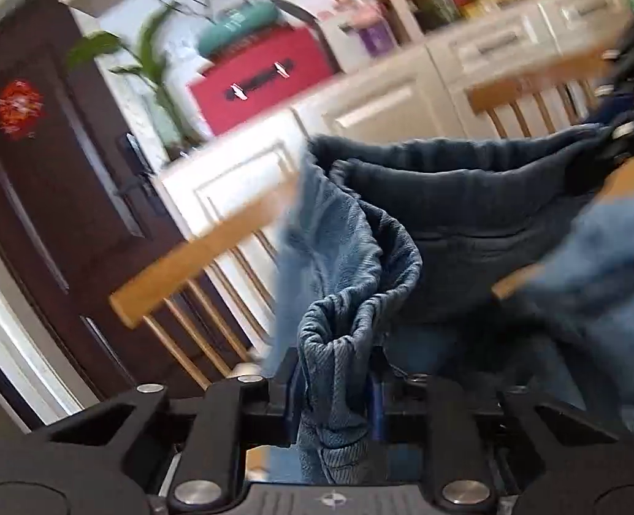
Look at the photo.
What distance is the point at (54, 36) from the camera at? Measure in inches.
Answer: Roughly 58.1 inches.
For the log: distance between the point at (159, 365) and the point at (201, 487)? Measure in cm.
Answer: I'd say 202.3 centimeters.
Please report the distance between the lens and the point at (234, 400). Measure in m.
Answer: It's about 0.092 meters away.
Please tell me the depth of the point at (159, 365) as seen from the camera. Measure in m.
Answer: Depth: 1.912 meters.
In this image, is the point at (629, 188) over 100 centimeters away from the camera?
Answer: No.
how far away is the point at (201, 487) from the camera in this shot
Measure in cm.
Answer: I'd estimate 6.3 centimeters.
